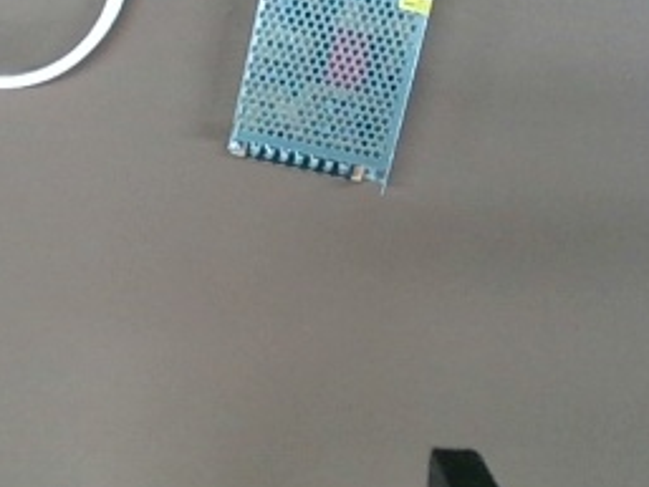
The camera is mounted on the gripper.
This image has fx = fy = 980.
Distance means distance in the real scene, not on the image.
Straight-line distance, pixel <145, 175> to pixel <597, 26>: 303 mm.
Pixel <329, 147> and pixel <248, 410> are 199 mm apart.
Pixel <248, 410> has a depth from the camera of 690 mm.
As far as I can tell, pixel <645, 152> is 657 mm from the camera.
